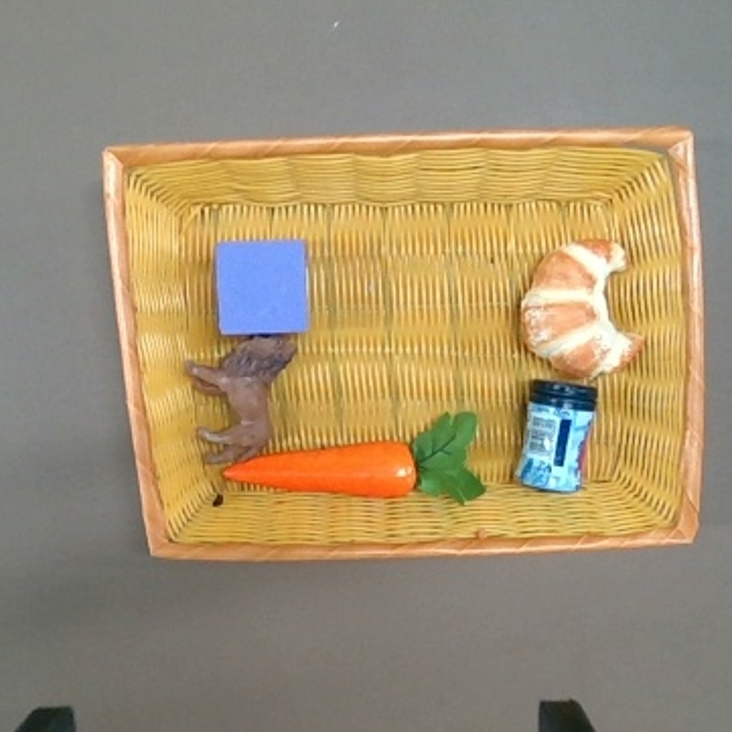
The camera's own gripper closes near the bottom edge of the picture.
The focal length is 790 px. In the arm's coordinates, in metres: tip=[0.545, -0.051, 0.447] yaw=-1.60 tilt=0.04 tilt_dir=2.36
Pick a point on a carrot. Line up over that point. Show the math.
Carrot: at (384, 467)
Going straight down, the gripper lands at: (358, 425)
Gap right in the picture ≈ 0.020 m
Gap up in the picture ≈ -0.028 m
Picture right, in the arm's axes = (cos(yaw), sin(yaw)) = (cos(-1.60), sin(-1.60)) = (-0.029, -1.000)
Picture up, in the arm's axes = (-sin(yaw), cos(yaw)) = (1.000, -0.029)
Move = gap right · picture right + gap up · picture up = 0.020 · (-0.029, -1.000) + (-0.028) · (1.000, -0.029) = (-0.029, -0.019) m
Goal = tip + move = (0.545, -0.051) + (-0.029, -0.019) = (0.516, -0.070) m
Length of the move = √((-0.029)² + (-0.019)²) = 0.035 m
Already lined up (within 0.02 m)? 0.035 ≥ 0.02, so no
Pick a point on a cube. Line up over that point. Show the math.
Cube: at (262, 284)
Going straight down, the gripper lands at: (358, 425)
Gap right in the picture ≈ -0.062 m
Gap up in the picture ≈ 0.104 m
Picture right, in the arm's axes = (cos(yaw), sin(yaw)) = (cos(-1.60), sin(-1.60)) = (-0.029, -1.000)
Picture up, in the arm's axes = (-sin(yaw), cos(yaw)) = (1.000, -0.029)
Move = gap right · picture right + gap up · picture up = -0.062 · (-0.029, -1.000) + 0.104 · (1.000, -0.029) = (0.106, 0.059) m
Goal = tip + move = (0.545, -0.051) + (0.106, 0.059) = (0.651, 0.008) m
Length of the move = √(0.106² + 0.059²) = 0.121 m
Already lined up (within 0.02 m)? 0.121 ≥ 0.02, so no
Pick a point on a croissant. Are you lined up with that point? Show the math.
Croissant: at (568, 325)
Going straight down, the gripper lands at: (358, 425)
Gap right in the picture ≈ 0.151 m
Gap up in the picture ≈ 0.074 m
Picture right, in the arm's axes = (cos(yaw), sin(yaw)) = (cos(-1.60), sin(-1.60)) = (-0.029, -1.000)
Picture up, in the arm's axes = (-sin(yaw), cos(yaw)) = (1.000, -0.029)
Move = gap right · picture right + gap up · picture up = 0.151 · (-0.029, -1.000) + 0.074 · (1.000, -0.029) = (0.070, -0.153) m
Goal = tip + move = (0.545, -0.051) + (0.070, -0.153) = (0.615, -0.204) m
Length of the move = √(0.070² + (-0.153)²) = 0.168 m
Lined up (within 0.02 m)? 0.168 ≥ 0.02, so no
